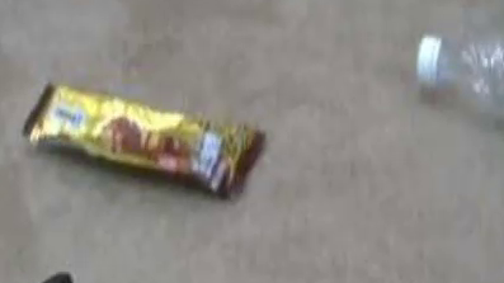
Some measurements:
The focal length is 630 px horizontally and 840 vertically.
**Question:** Give me the range from the camera to the gold snack wrapper. (in meters)
**Answer:** 0.497 m

**Question:** How wide is the gold snack wrapper, for grasping purposes in meters?
**Answer:** 0.052 m

